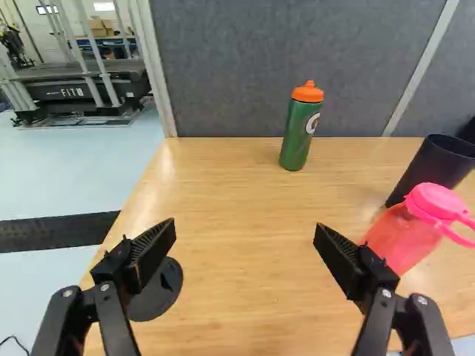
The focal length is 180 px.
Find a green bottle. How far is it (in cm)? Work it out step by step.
Pixel: (297, 136)
Edge pixels: (291, 171), (310, 80)
Size in pixels = √((310 − 291)² + (171 − 80)²) = 93 px
True size ≈ 22.2 cm
Depth = focal length × true size / size in pixels = 180 × 22.2 / 93 = 43.0 cm
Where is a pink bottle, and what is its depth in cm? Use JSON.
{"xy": [401, 238], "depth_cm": 21.4}
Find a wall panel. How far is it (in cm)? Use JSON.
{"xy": [296, 44], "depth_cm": 51.4}
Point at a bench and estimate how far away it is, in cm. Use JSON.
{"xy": [230, 244], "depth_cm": 32.6}
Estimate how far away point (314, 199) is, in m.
0.421
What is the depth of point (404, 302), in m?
0.101
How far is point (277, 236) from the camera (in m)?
0.342
